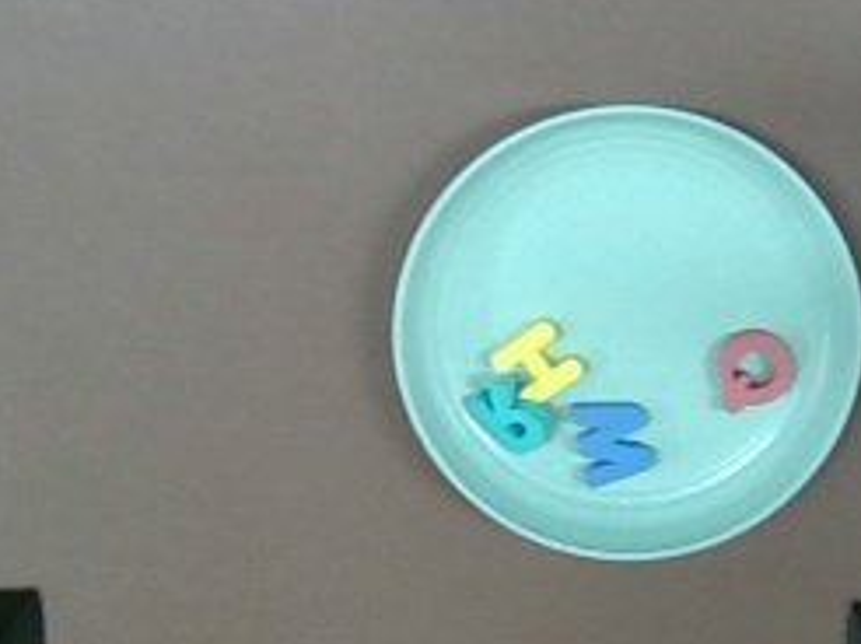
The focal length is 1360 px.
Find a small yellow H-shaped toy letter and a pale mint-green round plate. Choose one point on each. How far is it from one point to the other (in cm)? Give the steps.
Small yellow H-shaped toy letter: pixel (526, 355), depth ≈ 59.6 cm
Pale mint-green round plate: pixel (649, 232), depth ≈ 59.2 cm
Gap across the image ≈ 7.6 cm
Depth gap = 59.6 - 59.2 = 0.4 cm
Distance = sqrt(gap across the image^2 + depth gap^2) = sqrt(7.6^2 + 0.4^2) = 7.6 cm
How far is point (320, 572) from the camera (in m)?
0.62
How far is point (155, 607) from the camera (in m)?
0.63
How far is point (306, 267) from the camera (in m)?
0.60
